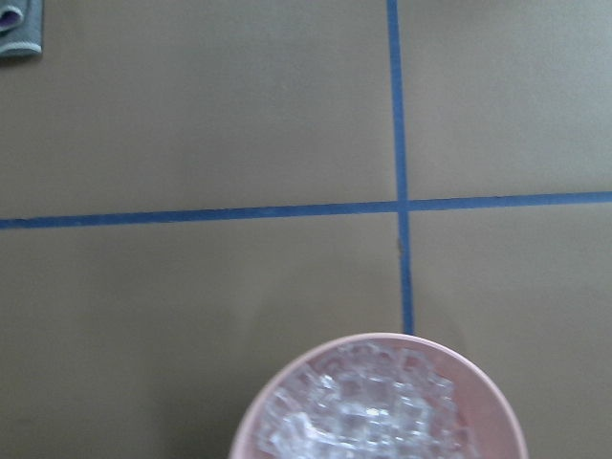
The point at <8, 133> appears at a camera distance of 39.2 centimeters.
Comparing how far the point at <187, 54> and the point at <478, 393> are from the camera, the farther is the point at <187, 54>.
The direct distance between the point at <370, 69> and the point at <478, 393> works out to 29.0 centimeters.
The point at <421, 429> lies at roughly 33.2 centimeters from the camera.
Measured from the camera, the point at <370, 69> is 41.1 centimeters away.
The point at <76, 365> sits 38.1 centimeters from the camera.
